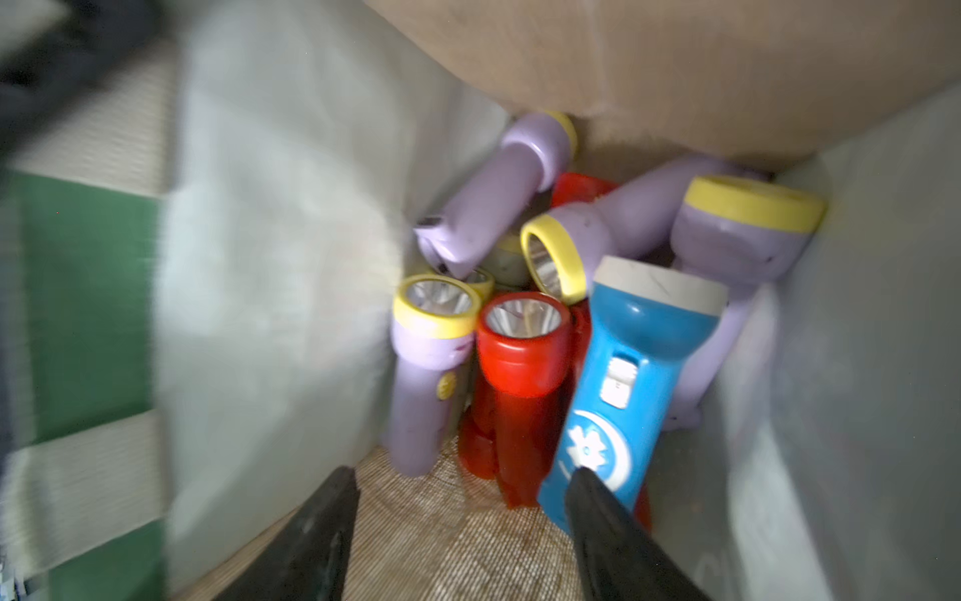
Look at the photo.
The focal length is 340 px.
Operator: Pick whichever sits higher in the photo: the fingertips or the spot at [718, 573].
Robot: the fingertips
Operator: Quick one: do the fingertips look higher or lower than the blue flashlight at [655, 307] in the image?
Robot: lower
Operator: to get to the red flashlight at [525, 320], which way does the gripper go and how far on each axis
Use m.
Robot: right 0.028 m, up 0.005 m and forward 0.078 m
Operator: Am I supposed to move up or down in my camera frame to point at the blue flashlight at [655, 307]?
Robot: up
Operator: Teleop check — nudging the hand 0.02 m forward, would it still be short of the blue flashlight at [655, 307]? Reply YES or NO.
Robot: YES
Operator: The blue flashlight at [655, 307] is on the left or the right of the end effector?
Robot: right
